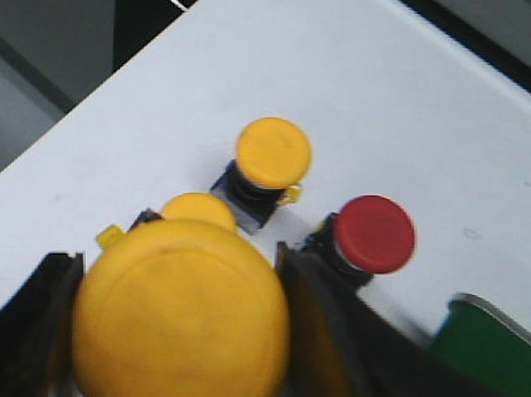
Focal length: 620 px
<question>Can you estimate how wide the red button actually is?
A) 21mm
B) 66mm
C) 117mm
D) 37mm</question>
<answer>D) 37mm</answer>
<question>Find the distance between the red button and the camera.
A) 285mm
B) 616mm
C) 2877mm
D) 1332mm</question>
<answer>A) 285mm</answer>
